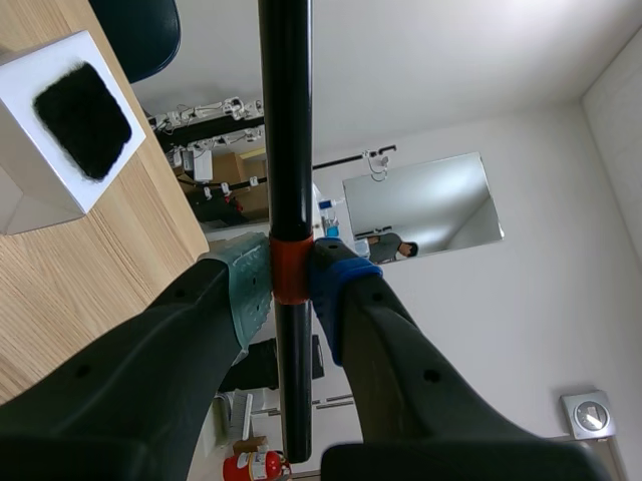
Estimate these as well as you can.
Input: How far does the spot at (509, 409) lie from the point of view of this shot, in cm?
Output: 258 centimeters
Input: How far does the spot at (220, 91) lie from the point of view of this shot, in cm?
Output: 194 centimeters
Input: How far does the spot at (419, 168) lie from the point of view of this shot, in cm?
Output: 284 centimeters
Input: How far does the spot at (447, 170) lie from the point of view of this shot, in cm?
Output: 282 centimeters
